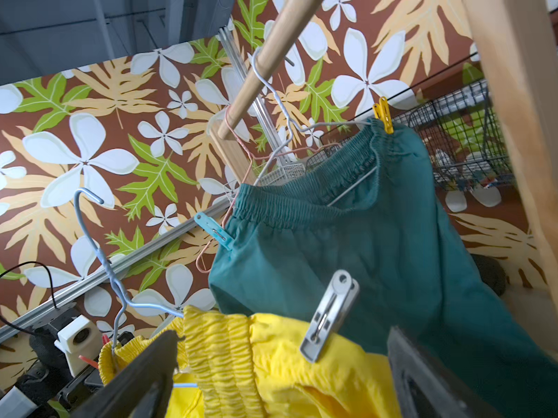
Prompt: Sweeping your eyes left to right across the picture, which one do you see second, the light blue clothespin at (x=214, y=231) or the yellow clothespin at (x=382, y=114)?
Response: The yellow clothespin.

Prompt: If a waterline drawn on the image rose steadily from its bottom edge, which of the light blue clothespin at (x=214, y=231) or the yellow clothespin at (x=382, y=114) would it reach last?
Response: The yellow clothespin.

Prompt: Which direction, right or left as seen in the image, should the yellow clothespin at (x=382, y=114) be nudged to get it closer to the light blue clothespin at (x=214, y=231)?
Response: Left.

